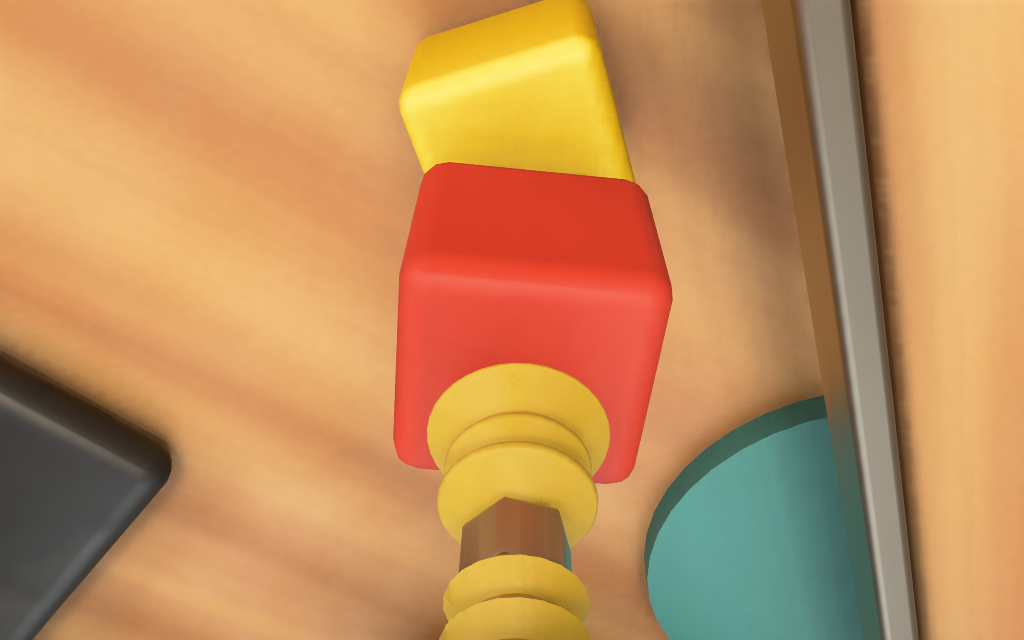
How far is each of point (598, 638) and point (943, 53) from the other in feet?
0.633

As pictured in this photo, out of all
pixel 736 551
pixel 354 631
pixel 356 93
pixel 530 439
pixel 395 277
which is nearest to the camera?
pixel 530 439

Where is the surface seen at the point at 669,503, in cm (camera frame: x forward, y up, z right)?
(23.6, -4.8, 4.1)

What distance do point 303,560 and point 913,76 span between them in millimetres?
197

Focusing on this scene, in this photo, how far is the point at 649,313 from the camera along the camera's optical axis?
0.113 metres

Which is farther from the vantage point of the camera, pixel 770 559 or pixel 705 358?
pixel 770 559

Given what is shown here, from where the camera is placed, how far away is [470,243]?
0.377 ft

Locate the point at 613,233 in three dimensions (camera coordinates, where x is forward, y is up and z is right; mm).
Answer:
(121, 12, 14)

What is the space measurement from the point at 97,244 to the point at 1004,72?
0.183 metres

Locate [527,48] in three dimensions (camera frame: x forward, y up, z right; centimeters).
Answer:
(14.6, 4.4, 0.3)

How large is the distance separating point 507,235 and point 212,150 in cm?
9.8

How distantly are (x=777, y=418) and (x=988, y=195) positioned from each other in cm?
7.9

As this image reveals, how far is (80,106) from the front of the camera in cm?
18.4

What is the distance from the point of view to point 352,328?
213 mm

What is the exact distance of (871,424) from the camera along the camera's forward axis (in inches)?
6.48

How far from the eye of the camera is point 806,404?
22.2cm

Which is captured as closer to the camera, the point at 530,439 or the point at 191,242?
the point at 530,439

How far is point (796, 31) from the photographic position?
0.128 metres

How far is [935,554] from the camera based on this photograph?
21.2 cm

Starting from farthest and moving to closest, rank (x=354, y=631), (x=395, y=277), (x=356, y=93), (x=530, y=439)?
(x=354, y=631) > (x=395, y=277) > (x=356, y=93) > (x=530, y=439)

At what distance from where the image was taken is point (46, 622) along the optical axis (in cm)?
25.6

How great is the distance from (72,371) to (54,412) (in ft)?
0.039

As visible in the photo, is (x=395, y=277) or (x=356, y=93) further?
(x=395, y=277)
